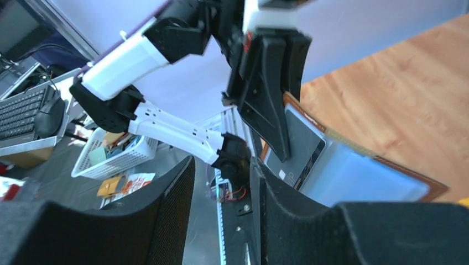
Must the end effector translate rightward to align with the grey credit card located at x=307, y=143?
Yes
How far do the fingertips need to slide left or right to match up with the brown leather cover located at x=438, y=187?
15.3 cm to the right
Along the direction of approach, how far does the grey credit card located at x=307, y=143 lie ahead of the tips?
5.6 cm
